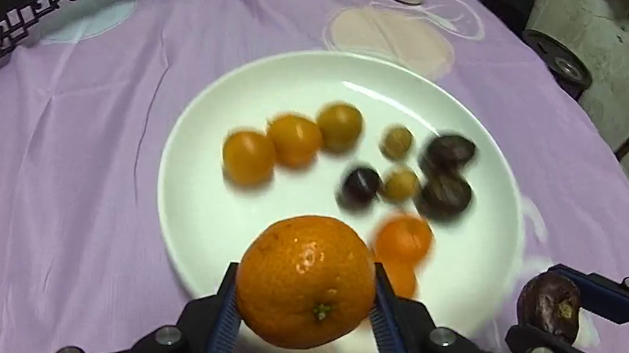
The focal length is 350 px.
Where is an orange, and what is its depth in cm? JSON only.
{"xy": [308, 281], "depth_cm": 9.0}
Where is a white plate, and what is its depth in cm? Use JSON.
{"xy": [203, 141], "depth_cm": 24.1}
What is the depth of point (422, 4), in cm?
46.2
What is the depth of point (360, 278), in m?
0.096
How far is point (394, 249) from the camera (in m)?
0.198
